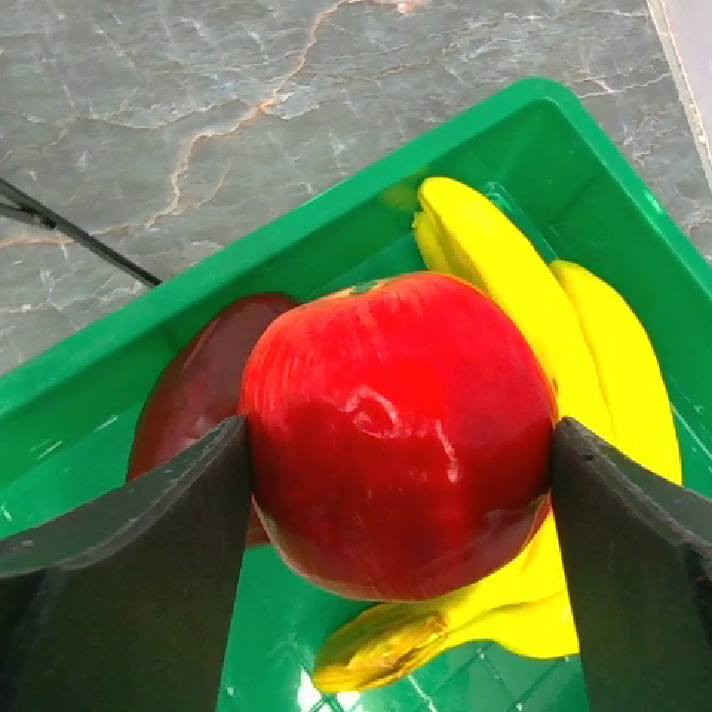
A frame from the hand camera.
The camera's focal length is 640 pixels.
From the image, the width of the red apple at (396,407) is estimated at 67 mm.
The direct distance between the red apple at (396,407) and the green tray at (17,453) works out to 165 mm.
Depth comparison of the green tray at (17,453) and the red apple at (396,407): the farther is the green tray.
